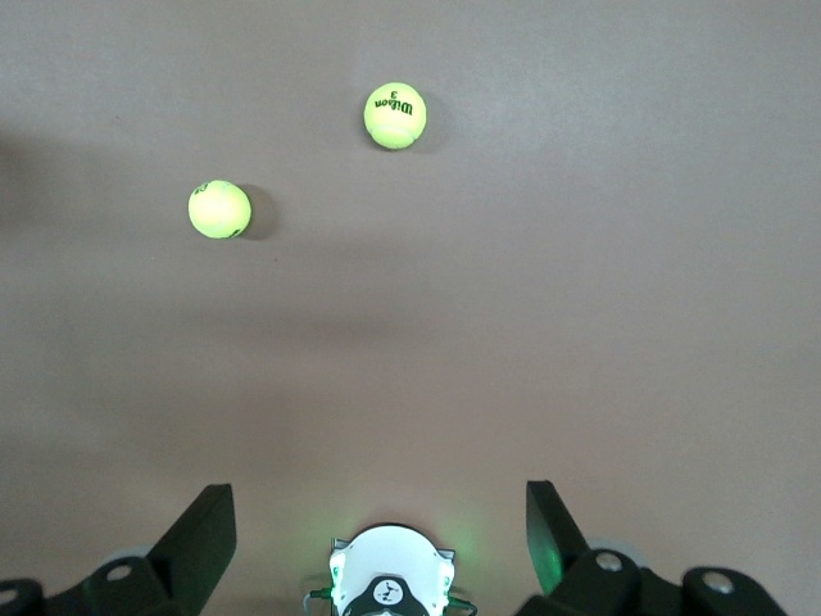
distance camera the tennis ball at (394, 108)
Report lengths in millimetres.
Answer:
520
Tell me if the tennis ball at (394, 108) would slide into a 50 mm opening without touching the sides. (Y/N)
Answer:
N
